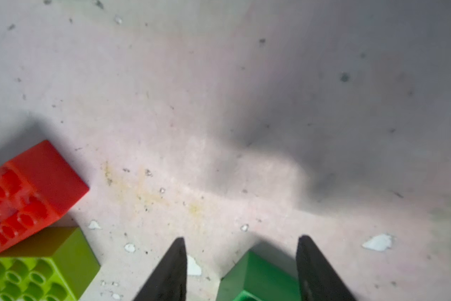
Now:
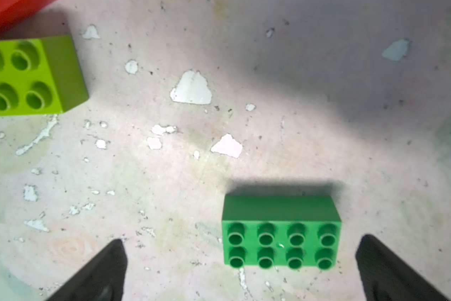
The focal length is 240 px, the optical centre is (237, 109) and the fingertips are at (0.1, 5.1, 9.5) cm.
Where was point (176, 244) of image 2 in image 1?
out of view
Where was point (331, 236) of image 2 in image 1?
out of view
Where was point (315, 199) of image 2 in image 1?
out of view
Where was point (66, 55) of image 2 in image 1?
[76, 246]
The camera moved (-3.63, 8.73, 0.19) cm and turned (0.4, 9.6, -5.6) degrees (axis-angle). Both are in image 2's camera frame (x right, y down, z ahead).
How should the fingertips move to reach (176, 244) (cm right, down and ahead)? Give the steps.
In image 1: out of view, so can't triangulate
Depth by eye ≈ 15.9 cm
Right of the camera ≈ -4.0 cm
Down from the camera ≈ 8.4 cm
From the fingertips = (right, down, depth) − fingertips = (-4.0, 8.4, 15.9) − (0.1, 5.1, 9.5) = (-4.1, 3.3, 6.4) cm
Between the fingers? no
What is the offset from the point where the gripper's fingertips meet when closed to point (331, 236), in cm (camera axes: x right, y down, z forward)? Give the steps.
In image 1: out of view, so can't triangulate
Depth by eye ≈ 12.6 cm
Right of the camera ≈ 5.0 cm
Down from the camera ≈ 6.2 cm
From the fingertips = (right, down, depth) − fingertips = (5.0, 6.2, 12.6) − (0.1, 5.1, 9.5) = (4.9, 1.1, 3.1) cm
Between the fingers? no
